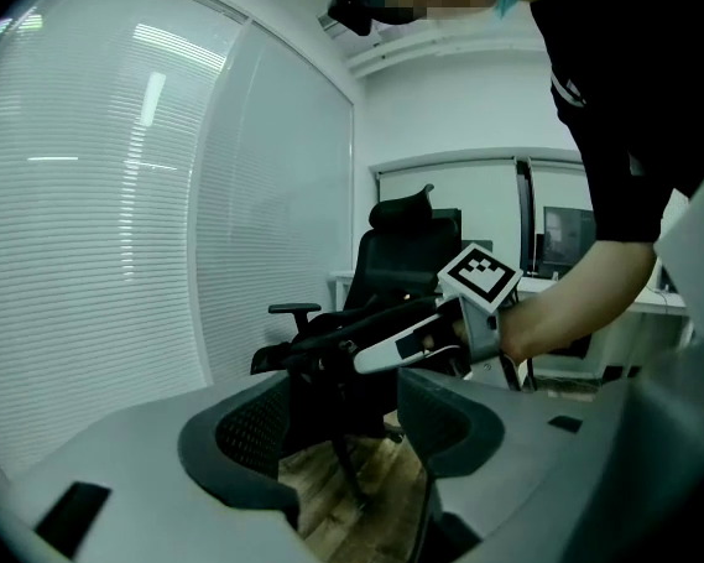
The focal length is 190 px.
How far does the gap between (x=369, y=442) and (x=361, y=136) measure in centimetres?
251.7

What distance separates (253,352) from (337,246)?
0.97 m

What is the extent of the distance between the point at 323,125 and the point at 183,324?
1584mm

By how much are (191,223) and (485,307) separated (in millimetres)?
916

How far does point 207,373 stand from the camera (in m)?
0.67

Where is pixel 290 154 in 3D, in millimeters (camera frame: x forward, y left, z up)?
(978, 374, 781)

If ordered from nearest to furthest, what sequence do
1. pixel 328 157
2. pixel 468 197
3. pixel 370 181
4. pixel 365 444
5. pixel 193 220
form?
pixel 193 220 < pixel 365 444 < pixel 328 157 < pixel 468 197 < pixel 370 181

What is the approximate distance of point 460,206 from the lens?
1.55 meters

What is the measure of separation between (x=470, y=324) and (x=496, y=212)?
186.6 centimetres

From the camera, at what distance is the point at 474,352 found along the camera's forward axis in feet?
0.44

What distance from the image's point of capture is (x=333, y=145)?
131.9cm

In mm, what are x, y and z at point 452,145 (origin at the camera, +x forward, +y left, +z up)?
(1368, -921, 1238)

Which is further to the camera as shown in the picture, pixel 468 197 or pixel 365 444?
pixel 468 197

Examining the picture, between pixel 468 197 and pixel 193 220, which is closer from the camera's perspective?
pixel 193 220

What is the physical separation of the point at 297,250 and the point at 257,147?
629 millimetres

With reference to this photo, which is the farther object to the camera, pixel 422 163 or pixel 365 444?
pixel 422 163

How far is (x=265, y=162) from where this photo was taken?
84.7 cm

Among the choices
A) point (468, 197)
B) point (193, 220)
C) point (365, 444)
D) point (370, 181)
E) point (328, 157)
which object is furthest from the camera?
point (370, 181)

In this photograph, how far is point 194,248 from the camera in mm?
617

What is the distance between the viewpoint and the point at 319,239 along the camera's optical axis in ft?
4.25

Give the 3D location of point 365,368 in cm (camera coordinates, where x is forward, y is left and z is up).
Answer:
(17.5, -1.4, -8.6)

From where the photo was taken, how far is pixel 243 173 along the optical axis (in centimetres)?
75.5

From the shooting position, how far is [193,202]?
1.916 feet
